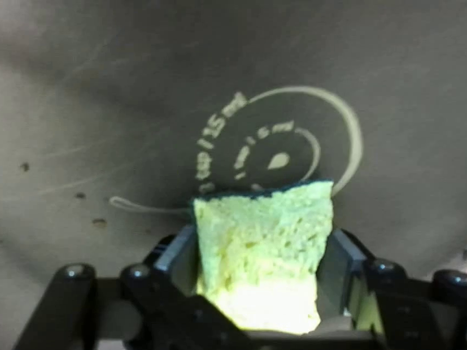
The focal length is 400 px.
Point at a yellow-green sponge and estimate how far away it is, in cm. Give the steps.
Pixel: (267, 240)
Edges: (200, 262), (322, 257)
Apparent size = sqrt((322 - 200)^2 + (262 - 257)^2) = 122 px
Physical size: about 4.6 cm
Depth = focal length * physical size / apparent size = 400 * 4.6 / 122 = 15.1 cm
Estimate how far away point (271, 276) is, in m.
0.15
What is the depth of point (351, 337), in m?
0.09
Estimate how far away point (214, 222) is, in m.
0.14
